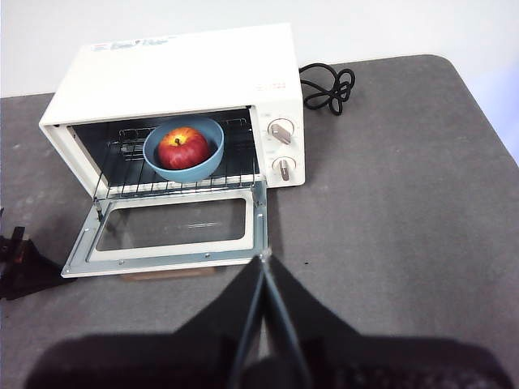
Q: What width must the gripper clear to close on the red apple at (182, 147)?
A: About 7.5 centimetres
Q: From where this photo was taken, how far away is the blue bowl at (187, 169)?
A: About 50.5 centimetres
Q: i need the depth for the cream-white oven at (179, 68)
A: About 54.3 centimetres
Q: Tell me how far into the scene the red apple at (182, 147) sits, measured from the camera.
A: About 52.1 centimetres
